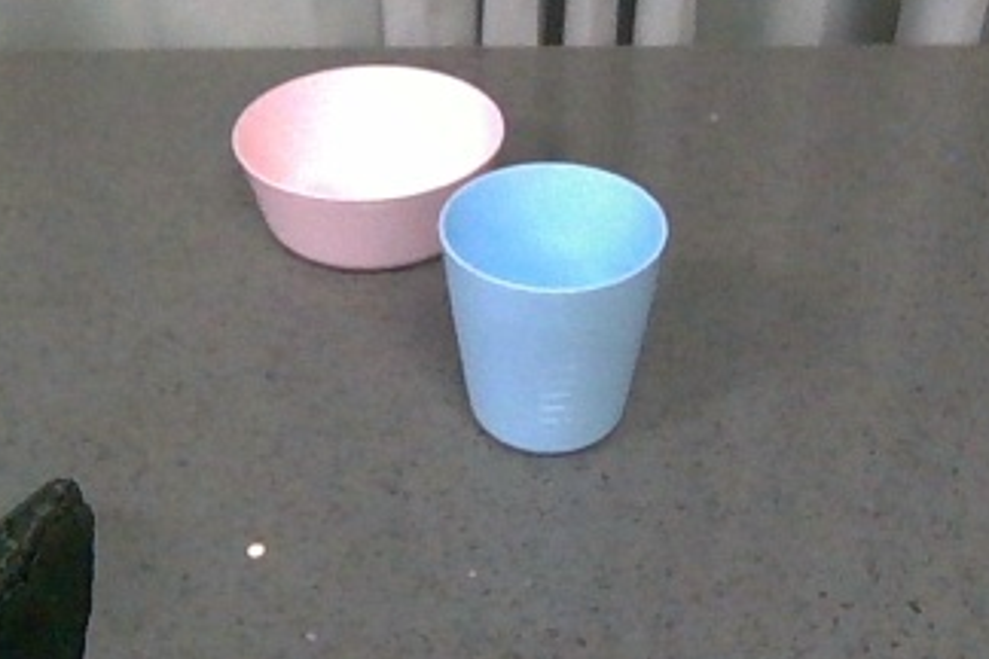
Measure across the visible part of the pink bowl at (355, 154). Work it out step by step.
Physical size ≈ 11.1 cm
Opposite edges: (242, 166), (486, 166)
Apparent size = 486 − 242 = 244 px
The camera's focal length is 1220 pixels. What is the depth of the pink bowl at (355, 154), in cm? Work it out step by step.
Distance from the camera = focal length × physical size / apparent size = 1220 × 11.1 / 244 = 55.5 cm
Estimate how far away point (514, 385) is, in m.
0.41
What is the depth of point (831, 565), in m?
0.39
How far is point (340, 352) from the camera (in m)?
0.49
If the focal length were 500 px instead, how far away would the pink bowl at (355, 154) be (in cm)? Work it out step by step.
Distance from the camera = focal length × physical size / apparent size = 500 × 11.1 / 244 = 22.7 cm
